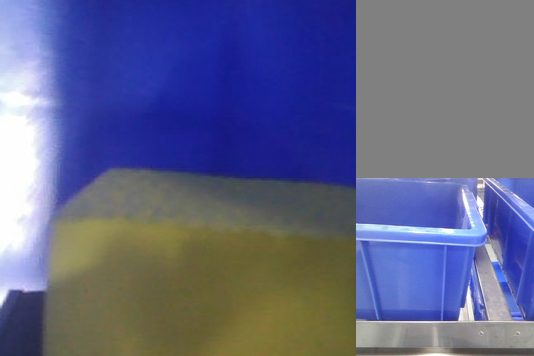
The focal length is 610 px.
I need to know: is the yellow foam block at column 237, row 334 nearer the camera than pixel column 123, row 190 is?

Yes.

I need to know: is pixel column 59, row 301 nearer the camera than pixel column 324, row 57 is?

Yes.

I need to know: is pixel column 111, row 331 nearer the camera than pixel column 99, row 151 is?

Yes.

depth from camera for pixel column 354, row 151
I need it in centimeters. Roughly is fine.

Maybe 15 centimetres.

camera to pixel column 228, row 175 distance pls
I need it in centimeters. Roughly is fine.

I'd say 15 centimetres.

